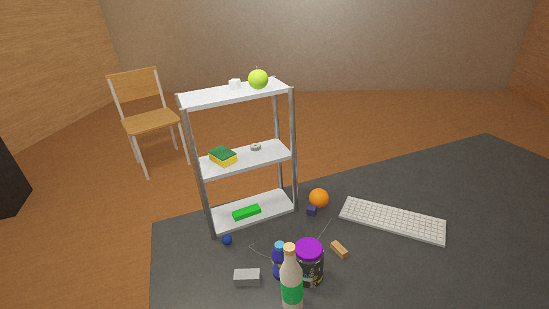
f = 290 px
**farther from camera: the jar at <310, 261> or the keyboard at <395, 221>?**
the keyboard

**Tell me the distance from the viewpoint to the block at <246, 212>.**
approx. 111.5 cm

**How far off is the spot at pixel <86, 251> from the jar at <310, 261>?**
approx. 172.5 cm

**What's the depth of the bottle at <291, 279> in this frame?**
approx. 72.4 cm

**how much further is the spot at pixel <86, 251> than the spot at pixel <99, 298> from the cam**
approx. 30.5 cm

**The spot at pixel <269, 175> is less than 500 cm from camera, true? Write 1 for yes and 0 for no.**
1

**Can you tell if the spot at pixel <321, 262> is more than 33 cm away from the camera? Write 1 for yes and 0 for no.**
1

